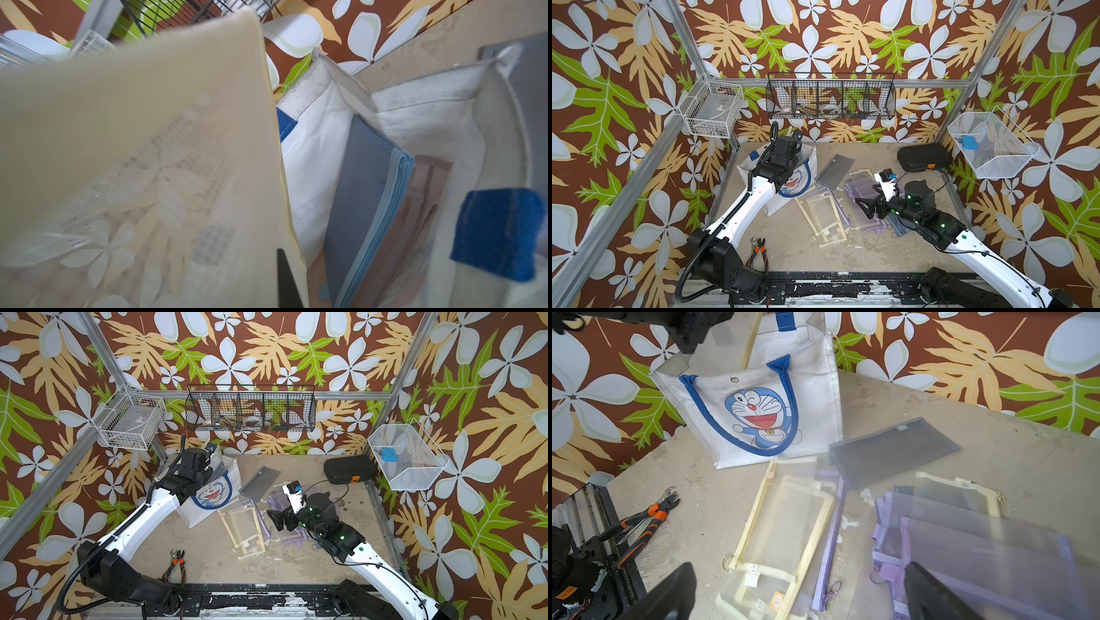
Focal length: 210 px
Along the gripper's pointing direction, would the bag at (792, 364) lie beyond a 70 cm advance?
Answer: no
Where does the bag at (792, 364) sit laterally compared with the fingertips? Use a full sentence.
Answer: I need to move sideways to line up with the bag at (792, 364), and the move is 1.2 cm left.
